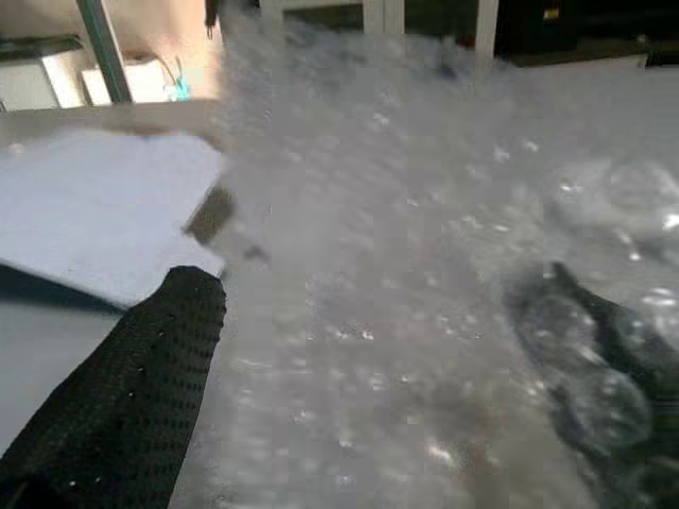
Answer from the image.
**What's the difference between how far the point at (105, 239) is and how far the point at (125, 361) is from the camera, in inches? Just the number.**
5

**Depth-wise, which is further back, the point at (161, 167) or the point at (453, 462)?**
point at (161, 167)

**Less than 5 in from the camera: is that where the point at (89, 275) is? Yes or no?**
No.

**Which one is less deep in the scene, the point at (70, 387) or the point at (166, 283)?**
point at (70, 387)

